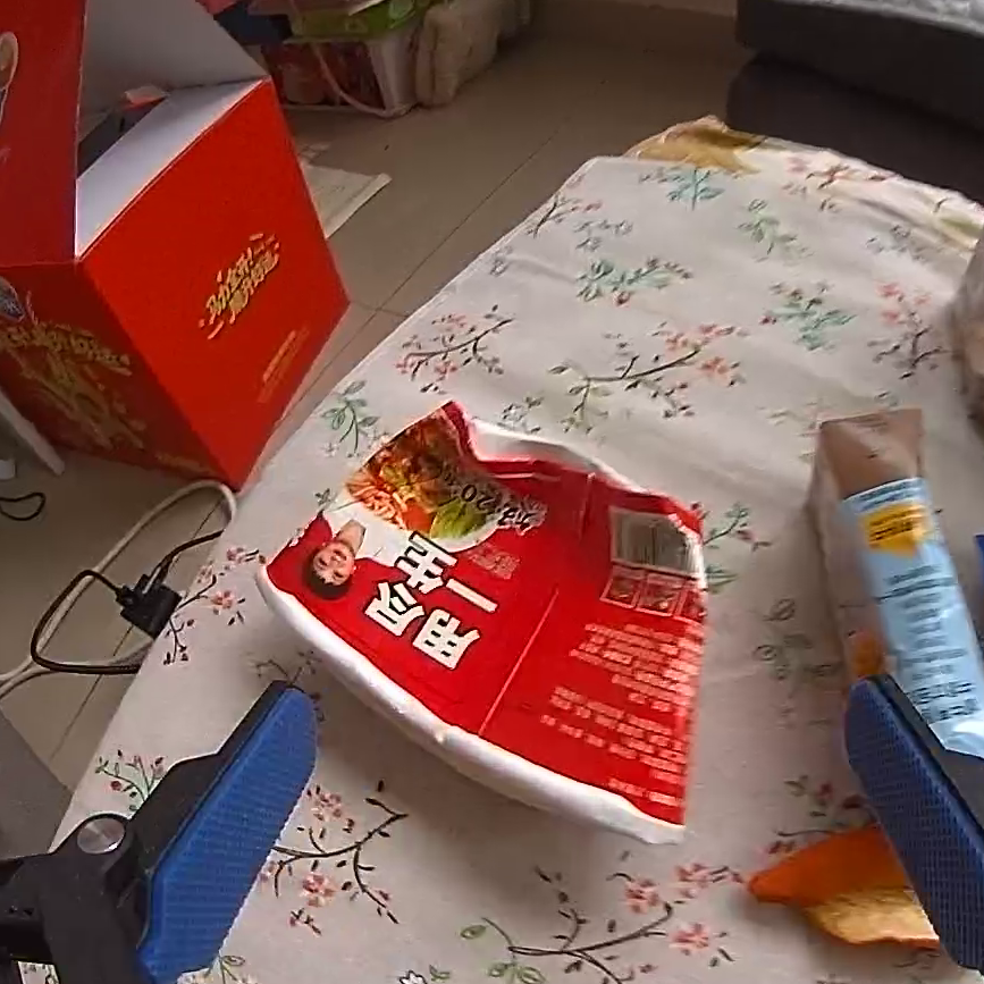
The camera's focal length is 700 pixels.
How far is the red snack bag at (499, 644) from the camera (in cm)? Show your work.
Actual size ≈ 9.2 cm
Edges: (443, 758), (593, 458)
Size in pixels = sqrt((593 - 443)^2 + (758 - 458)^2) = 335 px
Depth = focal length * actual size / size in pixels = 700 * 9.2 / 335 = 19.2 cm
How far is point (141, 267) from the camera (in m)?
0.414
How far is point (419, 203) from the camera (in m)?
0.815
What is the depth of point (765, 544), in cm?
24.1
